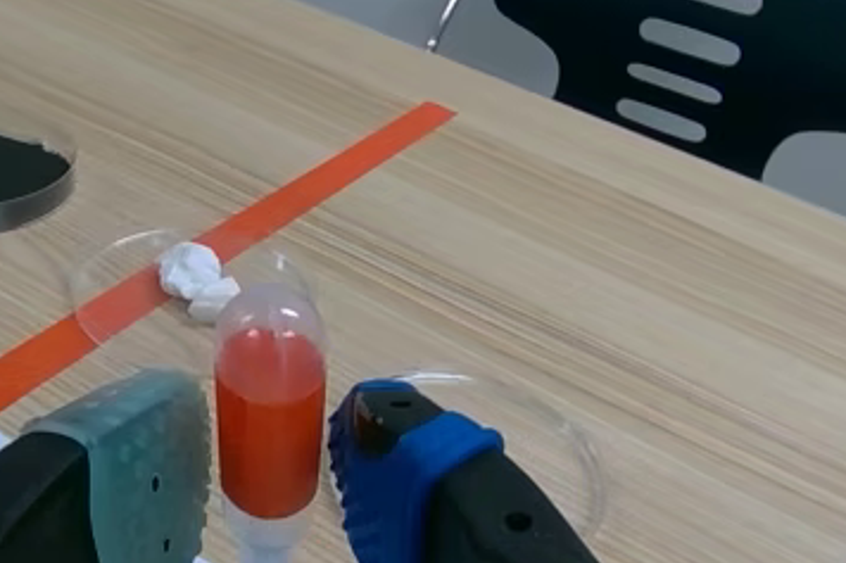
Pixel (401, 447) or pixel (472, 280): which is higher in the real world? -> pixel (401, 447)
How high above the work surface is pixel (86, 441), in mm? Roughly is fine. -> 148
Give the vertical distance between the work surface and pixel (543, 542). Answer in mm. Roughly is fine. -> 157
